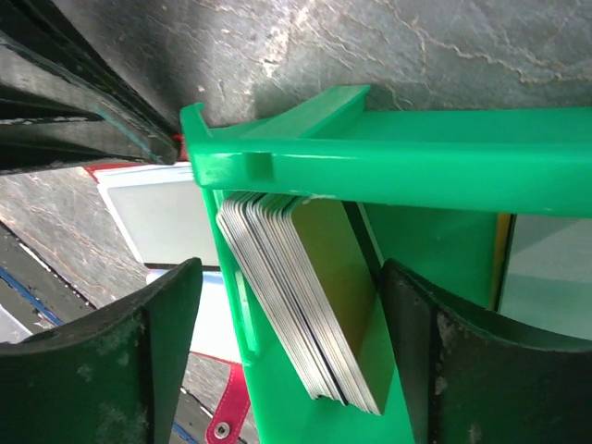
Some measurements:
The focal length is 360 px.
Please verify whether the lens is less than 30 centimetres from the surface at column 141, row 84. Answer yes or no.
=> yes
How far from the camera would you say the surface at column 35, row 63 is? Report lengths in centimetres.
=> 11.4
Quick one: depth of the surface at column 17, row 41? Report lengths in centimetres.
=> 10.8
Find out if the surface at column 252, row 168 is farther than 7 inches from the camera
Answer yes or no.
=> no
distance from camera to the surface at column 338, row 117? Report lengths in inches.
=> 4.2
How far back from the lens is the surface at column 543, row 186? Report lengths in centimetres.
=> 6.4
